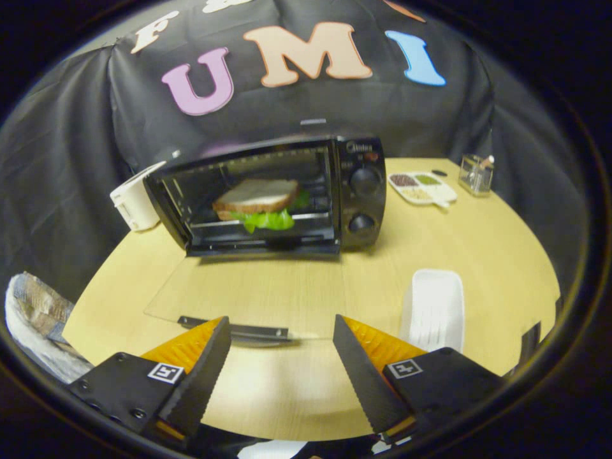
(1) Find the distance between the white box near x=136, y=201 and the camera. Answer in m.
Solution: Approx. 0.422 m.
(2) How far does the camera sit from the point at x=347, y=357? Answer in m.
Solution: Approx. 0.106 m.
(3) Taking depth into account, what's the distance between the toaster oven near x=279, y=194 and the white box near x=136, y=201? Answer in m.
Solution: Approx. 0.438 m.
(4) From this vantage point, how far off is the empty white tray near x=432, y=309? Answer in m.
Solution: Approx. 0.211 m.
(5) Please identify which of the toaster oven near x=279, y=194 and the point at x=121, y=222 is nearest the camera.
Solution: The toaster oven near x=279, y=194.
(6) Along the viewing direction, how far away is the point at x=202, y=219? Answer in m.
Solution: Approx. 0.342 m.
(7) What's the camera depth reading for the point at x=333, y=296? Answer in m.
Solution: Approx. 0.277 m.
(8) So how far is the empty white tray near x=432, y=309 from the point at x=320, y=87? Answer in m.
Solution: Approx. 0.700 m.
